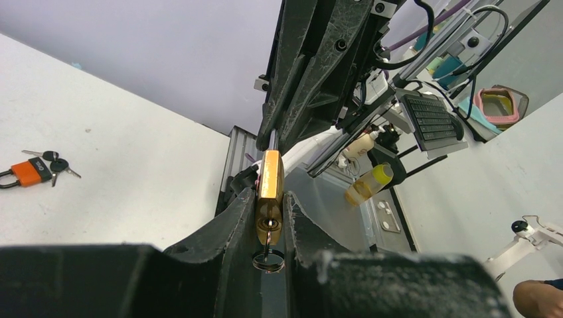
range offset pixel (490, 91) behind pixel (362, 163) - 3.6 ft
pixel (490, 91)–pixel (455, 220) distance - 3.9 ft
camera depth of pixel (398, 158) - 5.8 ft
